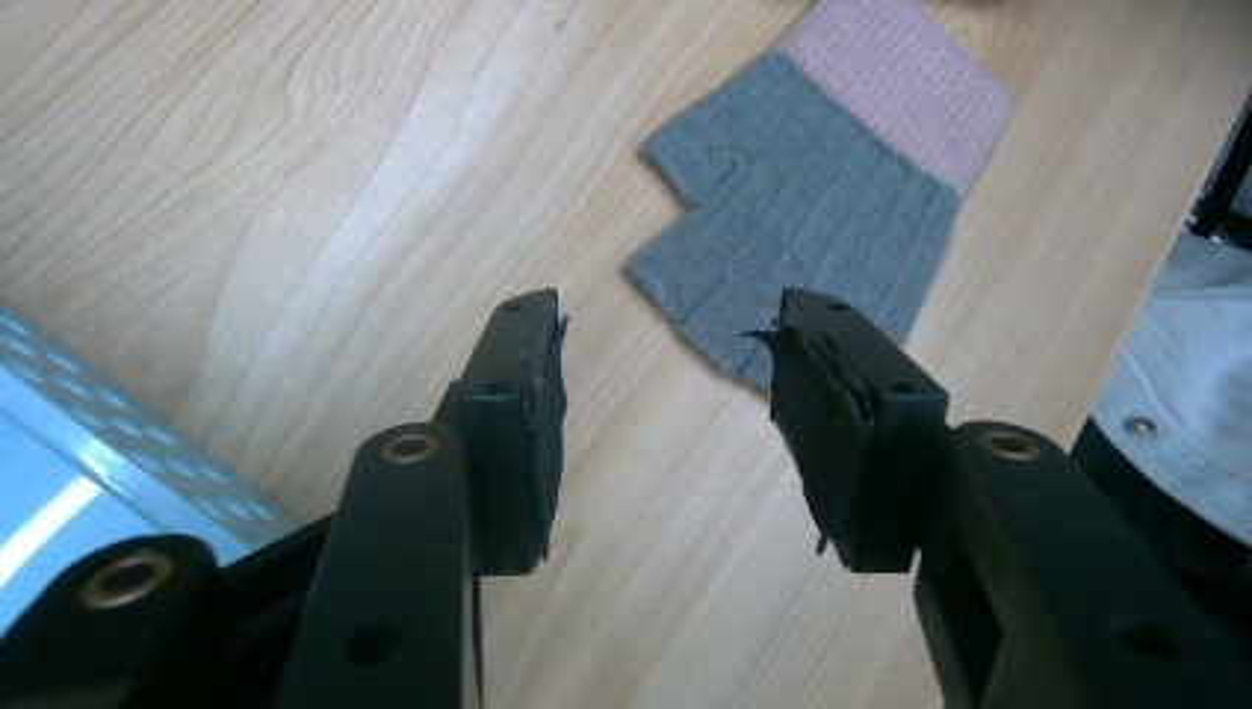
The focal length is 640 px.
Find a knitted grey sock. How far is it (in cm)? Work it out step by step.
Position in the image: (789, 155)
Endpoints: (719, 88), (923, 293)
Span in pixels = √((923 - 719)² + (293 - 88)²) = 289 px
True span ≈ 9.9 cm
Distance from the camera = focal length × true span / span in pixels = 640 × 9.9 / 289 = 21.9 cm
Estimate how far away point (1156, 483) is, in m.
0.23
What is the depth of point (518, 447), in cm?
8.0
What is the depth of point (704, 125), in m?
0.22
